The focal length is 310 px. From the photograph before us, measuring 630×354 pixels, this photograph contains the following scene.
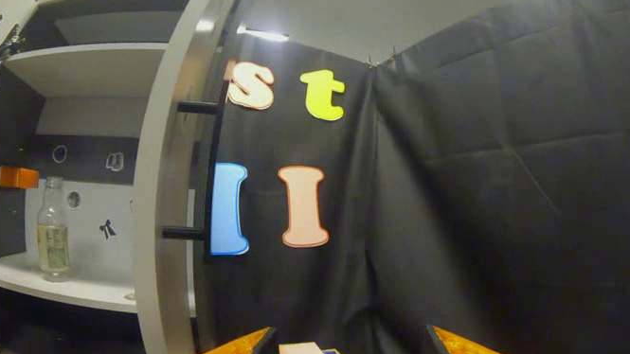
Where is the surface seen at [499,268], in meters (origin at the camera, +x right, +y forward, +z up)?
(0.440, 0.593, -0.243)

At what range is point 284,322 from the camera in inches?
33.49

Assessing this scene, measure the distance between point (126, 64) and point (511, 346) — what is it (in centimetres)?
107.4

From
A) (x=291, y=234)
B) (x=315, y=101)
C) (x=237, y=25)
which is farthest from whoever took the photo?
(x=315, y=101)

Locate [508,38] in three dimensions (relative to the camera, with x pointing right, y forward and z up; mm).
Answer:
(537, 655, 480)

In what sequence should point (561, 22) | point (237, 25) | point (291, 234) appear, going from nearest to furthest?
point (237, 25), point (561, 22), point (291, 234)

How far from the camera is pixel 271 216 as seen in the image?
907 mm

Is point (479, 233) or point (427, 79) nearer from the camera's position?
point (479, 233)

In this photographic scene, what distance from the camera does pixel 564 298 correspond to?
0.426 meters

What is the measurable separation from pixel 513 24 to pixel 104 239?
4.116 feet

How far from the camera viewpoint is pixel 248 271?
837 mm

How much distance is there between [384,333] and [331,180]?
2.079 feet

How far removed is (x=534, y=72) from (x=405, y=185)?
0.577m

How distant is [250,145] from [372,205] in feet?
1.584

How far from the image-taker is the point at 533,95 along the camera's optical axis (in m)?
0.578

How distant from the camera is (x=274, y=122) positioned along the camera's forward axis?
995 millimetres

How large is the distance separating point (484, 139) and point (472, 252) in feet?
1.120

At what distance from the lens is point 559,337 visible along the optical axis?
0.401m

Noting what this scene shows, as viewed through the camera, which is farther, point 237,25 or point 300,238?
point 300,238

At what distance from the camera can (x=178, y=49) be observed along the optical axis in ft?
0.550

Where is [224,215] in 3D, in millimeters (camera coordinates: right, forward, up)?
(-250, 792, -114)

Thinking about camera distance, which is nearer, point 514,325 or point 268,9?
point 514,325

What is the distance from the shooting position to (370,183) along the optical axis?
109.1cm
